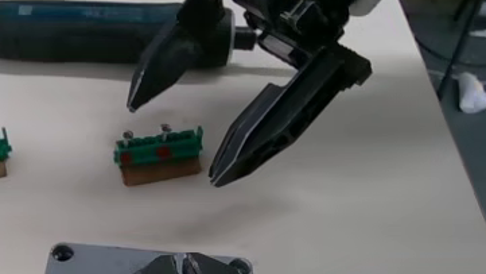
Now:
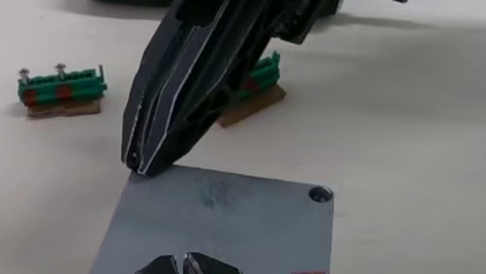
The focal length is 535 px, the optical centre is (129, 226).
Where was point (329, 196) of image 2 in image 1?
[248, 268]
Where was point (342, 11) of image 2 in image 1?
[233, 61]
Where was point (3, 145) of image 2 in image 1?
out of view
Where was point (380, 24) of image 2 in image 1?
[266, 74]
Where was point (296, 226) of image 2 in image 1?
out of view
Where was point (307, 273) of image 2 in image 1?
out of view
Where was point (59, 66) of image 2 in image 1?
out of view
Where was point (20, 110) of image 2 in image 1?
out of view
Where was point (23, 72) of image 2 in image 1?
out of view
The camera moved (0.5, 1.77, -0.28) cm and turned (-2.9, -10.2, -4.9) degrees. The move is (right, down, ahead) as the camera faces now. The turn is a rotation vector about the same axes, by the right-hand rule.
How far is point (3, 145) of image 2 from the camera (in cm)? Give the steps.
In image 1: out of view, so can't triangulate
Estimated depth: about 28.8 cm
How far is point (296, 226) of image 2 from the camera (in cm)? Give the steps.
In image 1: out of view, so can't triangulate
Estimated depth: about 16.5 cm
